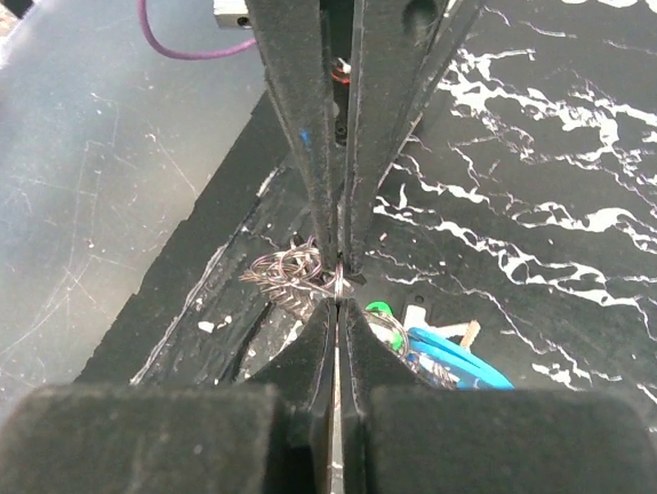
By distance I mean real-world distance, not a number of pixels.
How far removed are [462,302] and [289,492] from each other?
0.319m

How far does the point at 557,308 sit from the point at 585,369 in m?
0.047

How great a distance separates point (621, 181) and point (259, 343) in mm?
324

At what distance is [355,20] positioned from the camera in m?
0.102

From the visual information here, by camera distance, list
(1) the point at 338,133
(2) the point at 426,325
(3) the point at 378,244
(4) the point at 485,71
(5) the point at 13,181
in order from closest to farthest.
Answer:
1. (1) the point at 338,133
2. (2) the point at 426,325
3. (3) the point at 378,244
4. (4) the point at 485,71
5. (5) the point at 13,181

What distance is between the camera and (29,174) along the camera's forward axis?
495 millimetres

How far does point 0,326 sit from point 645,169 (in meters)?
0.593

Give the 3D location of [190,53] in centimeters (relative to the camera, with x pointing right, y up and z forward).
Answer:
(-15.3, 21.5, 50.1)

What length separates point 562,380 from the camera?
314mm

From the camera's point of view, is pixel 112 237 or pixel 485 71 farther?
pixel 112 237

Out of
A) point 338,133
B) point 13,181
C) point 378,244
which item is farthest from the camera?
point 13,181

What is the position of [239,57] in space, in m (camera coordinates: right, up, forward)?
(-0.095, 0.202, 0.481)

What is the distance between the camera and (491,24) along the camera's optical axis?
42.4cm

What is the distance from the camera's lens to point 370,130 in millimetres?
117

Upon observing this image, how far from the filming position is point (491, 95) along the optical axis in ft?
1.311

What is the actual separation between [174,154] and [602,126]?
39.7 cm

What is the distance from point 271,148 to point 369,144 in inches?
12.89

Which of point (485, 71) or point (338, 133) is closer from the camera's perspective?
point (338, 133)

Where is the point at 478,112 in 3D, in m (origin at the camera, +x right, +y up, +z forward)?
(0.134, 0.120, 0.397)

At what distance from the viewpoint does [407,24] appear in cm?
10.2

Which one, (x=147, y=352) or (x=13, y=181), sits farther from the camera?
(x=13, y=181)

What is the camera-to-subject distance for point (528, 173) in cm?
36.9

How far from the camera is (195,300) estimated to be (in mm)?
401
